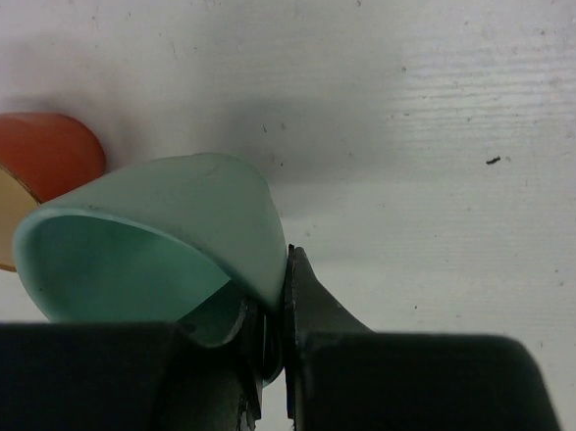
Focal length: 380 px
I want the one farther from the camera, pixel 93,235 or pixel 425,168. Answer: Pixel 425,168
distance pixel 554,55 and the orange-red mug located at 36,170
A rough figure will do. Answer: 0.19 m
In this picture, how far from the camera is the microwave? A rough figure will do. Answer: Not in the image
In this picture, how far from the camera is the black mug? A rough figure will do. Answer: Not in frame
